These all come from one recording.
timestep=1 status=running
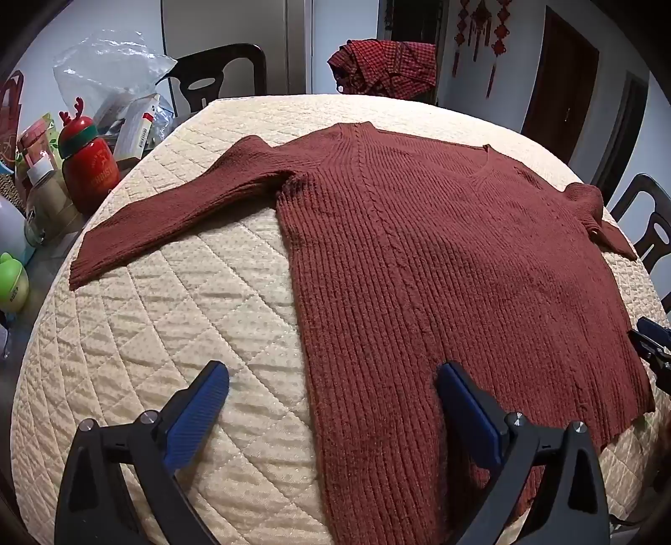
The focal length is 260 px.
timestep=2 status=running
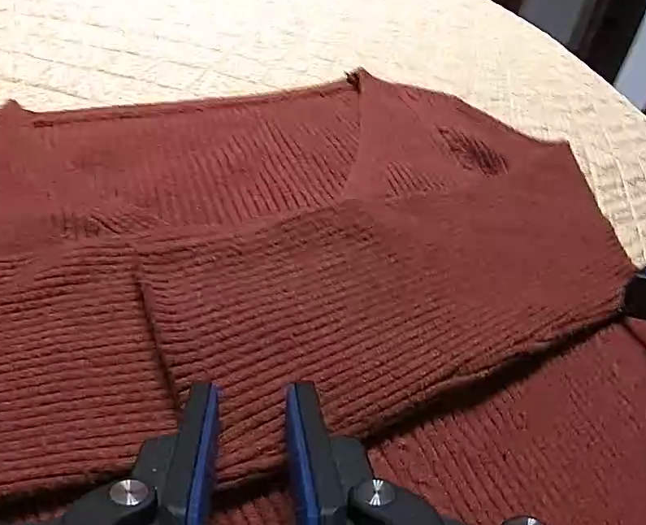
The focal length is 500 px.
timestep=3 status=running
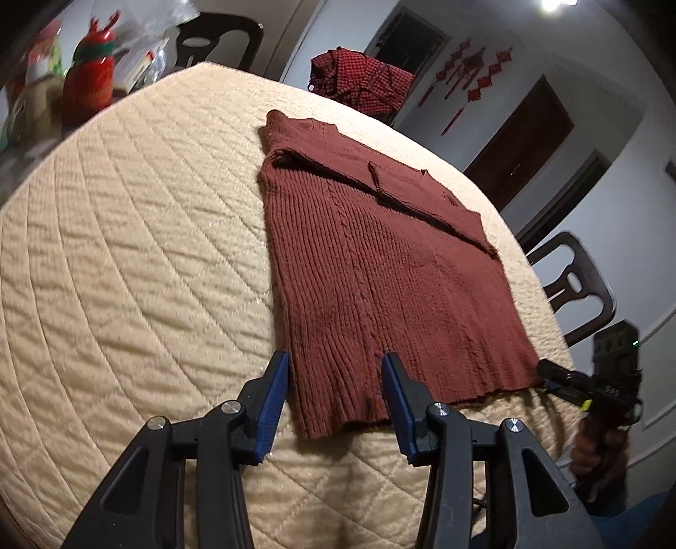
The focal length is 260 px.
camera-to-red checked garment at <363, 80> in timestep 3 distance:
91.7 centimetres
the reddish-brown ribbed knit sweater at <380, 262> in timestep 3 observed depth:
20.0 centimetres
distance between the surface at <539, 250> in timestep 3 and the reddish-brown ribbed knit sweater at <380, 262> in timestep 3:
97.7 centimetres
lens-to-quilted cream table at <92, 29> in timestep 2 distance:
29.1 centimetres
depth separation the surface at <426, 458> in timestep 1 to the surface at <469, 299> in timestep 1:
4.9 centimetres
